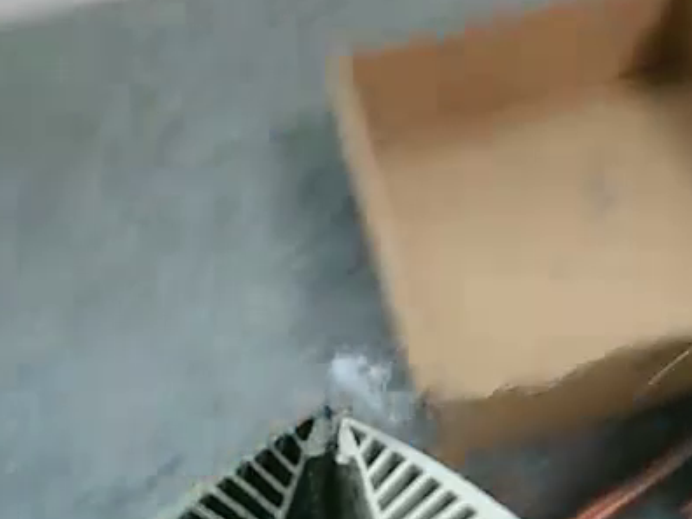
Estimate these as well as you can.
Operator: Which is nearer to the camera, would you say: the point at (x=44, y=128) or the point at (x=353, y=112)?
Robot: point at (x=353, y=112)
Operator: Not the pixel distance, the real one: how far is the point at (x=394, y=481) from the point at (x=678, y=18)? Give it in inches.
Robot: 11.2
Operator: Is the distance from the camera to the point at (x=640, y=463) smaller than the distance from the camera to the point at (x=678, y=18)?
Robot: yes
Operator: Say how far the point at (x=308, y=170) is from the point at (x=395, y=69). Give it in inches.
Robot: 2.3
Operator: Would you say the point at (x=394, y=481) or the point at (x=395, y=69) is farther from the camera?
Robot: point at (x=395, y=69)
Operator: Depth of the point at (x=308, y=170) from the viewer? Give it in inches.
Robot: 13.7
